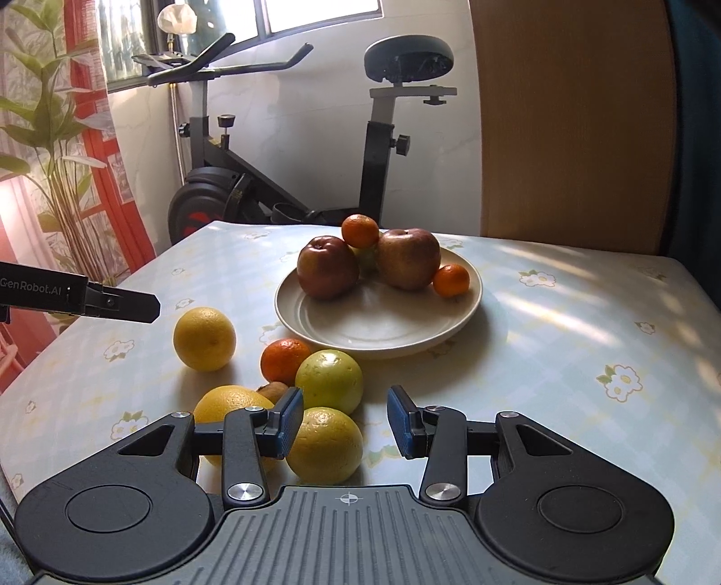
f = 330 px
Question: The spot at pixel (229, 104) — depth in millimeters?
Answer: The spot at pixel (229, 104) is at a depth of 1066 mm.

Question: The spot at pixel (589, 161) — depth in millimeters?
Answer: The spot at pixel (589, 161) is at a depth of 340 mm.

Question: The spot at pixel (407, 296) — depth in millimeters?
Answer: The spot at pixel (407, 296) is at a depth of 331 mm.

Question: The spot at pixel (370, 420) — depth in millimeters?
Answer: The spot at pixel (370, 420) is at a depth of 224 mm.

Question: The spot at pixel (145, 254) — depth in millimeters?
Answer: The spot at pixel (145, 254) is at a depth of 834 mm.

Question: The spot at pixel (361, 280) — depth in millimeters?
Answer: The spot at pixel (361, 280) is at a depth of 365 mm.

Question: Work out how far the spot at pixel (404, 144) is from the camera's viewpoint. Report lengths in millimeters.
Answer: The depth of the spot at pixel (404, 144) is 724 mm.

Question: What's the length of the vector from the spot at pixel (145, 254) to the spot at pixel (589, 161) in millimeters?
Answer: In the real scene, the spot at pixel (145, 254) and the spot at pixel (589, 161) are separated by 1039 mm, point to point.

